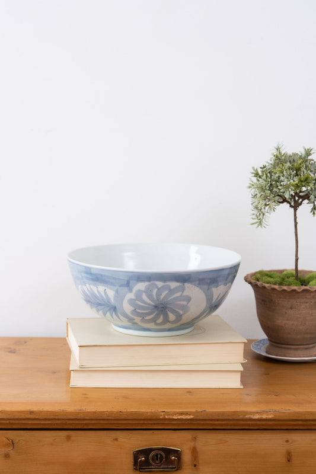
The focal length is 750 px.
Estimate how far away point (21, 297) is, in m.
1.327
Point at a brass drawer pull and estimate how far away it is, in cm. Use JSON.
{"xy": [156, 459], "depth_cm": 99.0}
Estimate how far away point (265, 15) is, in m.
1.288
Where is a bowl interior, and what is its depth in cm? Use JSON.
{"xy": [155, 256], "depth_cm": 120.9}
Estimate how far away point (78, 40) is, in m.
1.279
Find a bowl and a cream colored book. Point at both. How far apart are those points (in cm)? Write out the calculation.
Bowl: pixel (154, 284), depth ≈ 99.8 cm
Cream colored book: pixel (152, 350), depth ≈ 103.1 cm
Difference across the image ≈ 9.3 cm
Depth difference = 103.1 - 99.8 = 3.3 cm
Total distance = √(difference across the image² + depth difference²) = √(9.3² + 3.3²) = 9.9 cm
